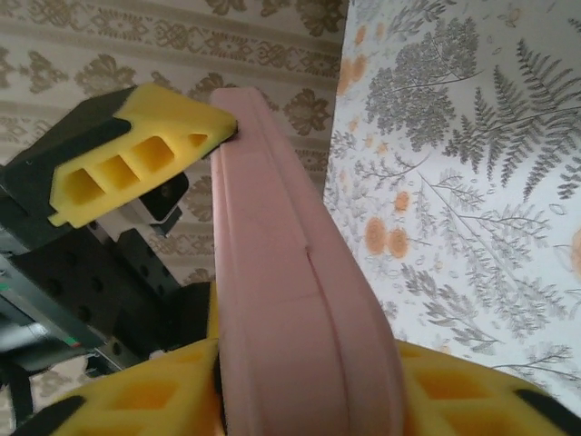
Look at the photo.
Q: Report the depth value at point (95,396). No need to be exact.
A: 0.06 m
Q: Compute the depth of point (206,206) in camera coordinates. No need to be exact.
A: 0.52 m
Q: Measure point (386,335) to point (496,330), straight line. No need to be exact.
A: 0.21 m
